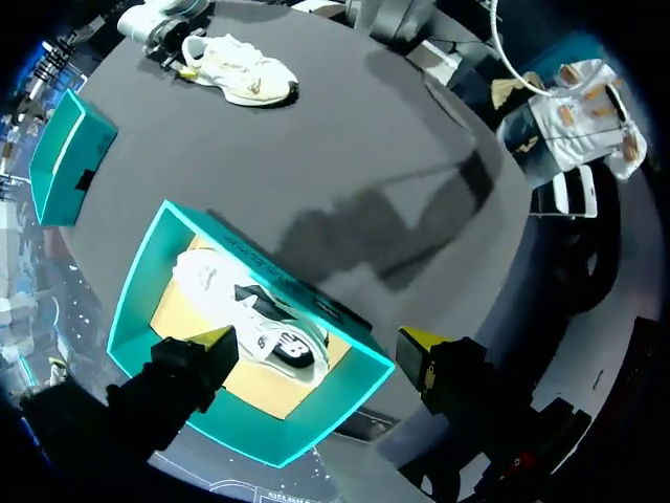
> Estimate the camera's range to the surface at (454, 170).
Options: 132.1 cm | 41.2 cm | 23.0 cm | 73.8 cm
41.2 cm
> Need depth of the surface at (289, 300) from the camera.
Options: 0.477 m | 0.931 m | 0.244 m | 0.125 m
0.244 m
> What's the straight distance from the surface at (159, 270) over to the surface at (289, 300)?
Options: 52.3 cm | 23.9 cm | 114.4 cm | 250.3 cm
23.9 cm
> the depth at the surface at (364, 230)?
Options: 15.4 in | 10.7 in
15.4 in
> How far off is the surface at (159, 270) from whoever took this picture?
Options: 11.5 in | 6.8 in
11.5 in
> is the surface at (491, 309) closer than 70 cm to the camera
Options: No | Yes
Yes
